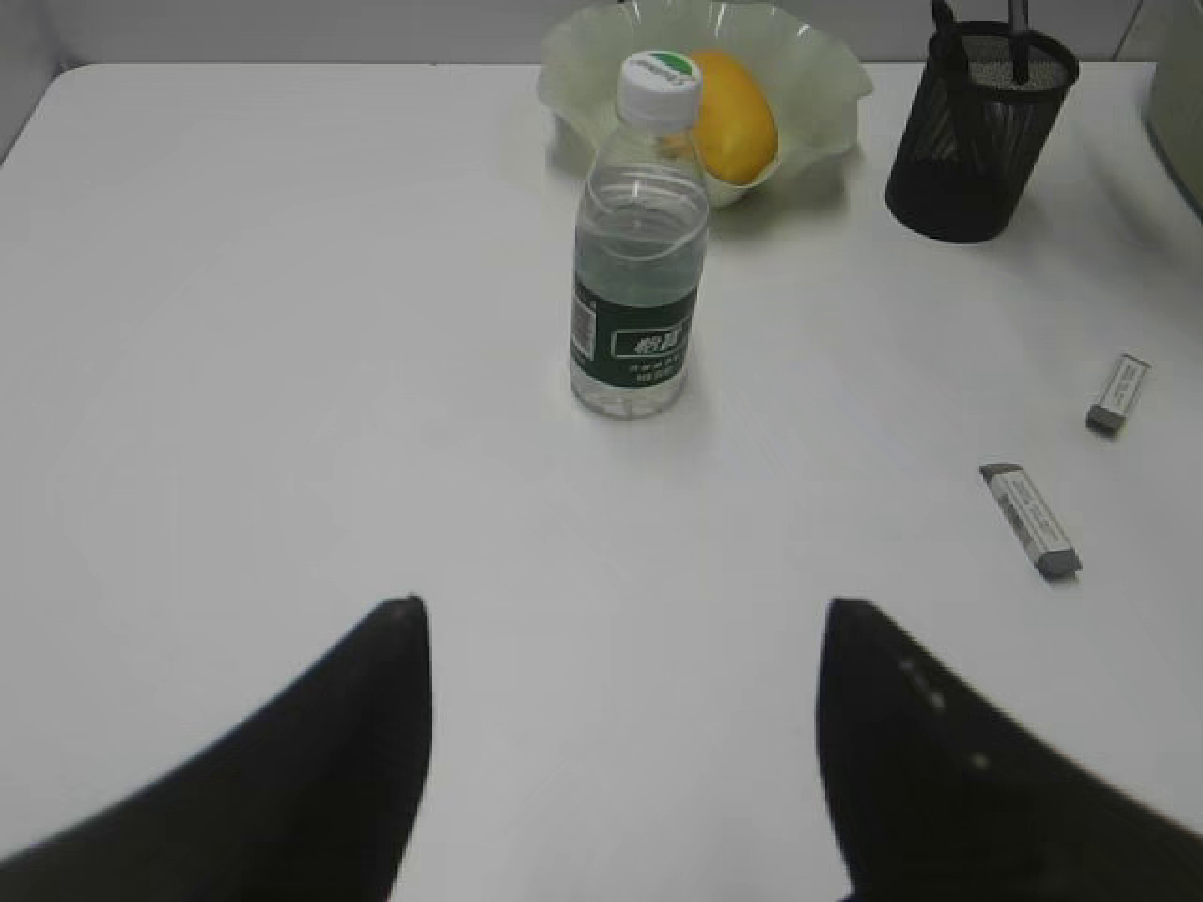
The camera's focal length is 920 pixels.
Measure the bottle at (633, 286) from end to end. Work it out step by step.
Real span ≈ 17.1 cm
Edges: (618, 415), (663, 52)
Span in pixels = √((663 - 618)² + (415 - 52)²) = 366 px
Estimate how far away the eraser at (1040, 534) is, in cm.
41.7
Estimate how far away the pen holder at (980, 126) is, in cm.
51.9
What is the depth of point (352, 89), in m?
0.643
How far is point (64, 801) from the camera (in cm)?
32.8
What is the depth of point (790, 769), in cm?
34.9
